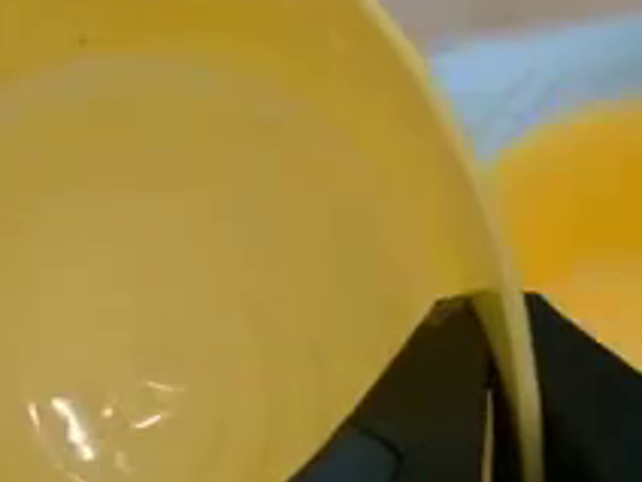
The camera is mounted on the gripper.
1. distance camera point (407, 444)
7.1 cm or so.
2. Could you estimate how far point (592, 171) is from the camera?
19.2 cm from the camera.
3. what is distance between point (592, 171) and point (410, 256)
It comes to 7.7 cm.
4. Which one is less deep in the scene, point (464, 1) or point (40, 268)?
That would be point (40, 268).
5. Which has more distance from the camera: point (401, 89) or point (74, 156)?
Probably point (74, 156).
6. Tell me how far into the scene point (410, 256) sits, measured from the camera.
The depth is 12.9 cm.
